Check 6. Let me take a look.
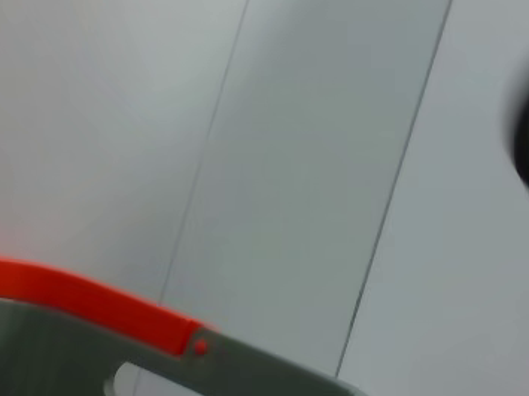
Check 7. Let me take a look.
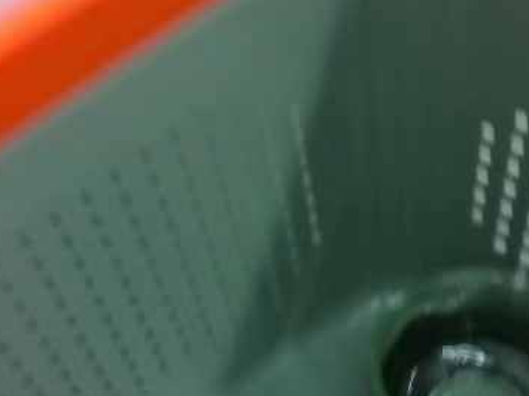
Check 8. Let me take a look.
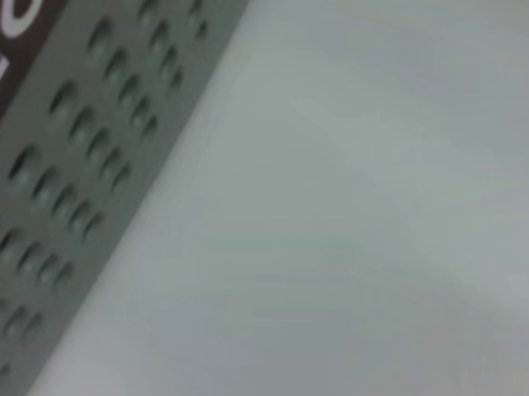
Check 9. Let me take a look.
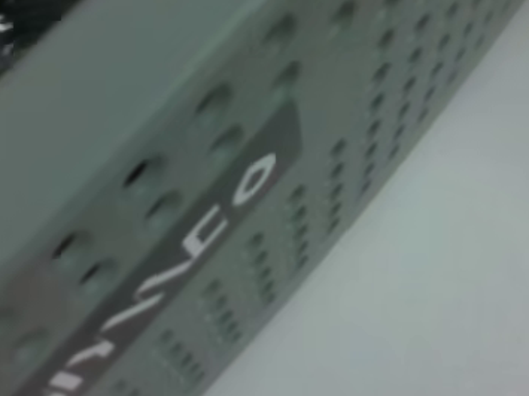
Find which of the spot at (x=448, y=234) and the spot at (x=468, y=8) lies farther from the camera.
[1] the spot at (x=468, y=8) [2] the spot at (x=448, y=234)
[2] the spot at (x=448, y=234)

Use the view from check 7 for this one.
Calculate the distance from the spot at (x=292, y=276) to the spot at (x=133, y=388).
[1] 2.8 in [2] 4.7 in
[1] 2.8 in

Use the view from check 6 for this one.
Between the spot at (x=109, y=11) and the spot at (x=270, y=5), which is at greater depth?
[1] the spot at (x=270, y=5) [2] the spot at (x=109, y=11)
[1] the spot at (x=270, y=5)

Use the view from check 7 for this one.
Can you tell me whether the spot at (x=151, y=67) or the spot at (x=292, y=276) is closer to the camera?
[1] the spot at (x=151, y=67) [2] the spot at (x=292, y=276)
[1] the spot at (x=151, y=67)

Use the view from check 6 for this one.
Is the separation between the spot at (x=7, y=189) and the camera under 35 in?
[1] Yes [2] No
[1] Yes

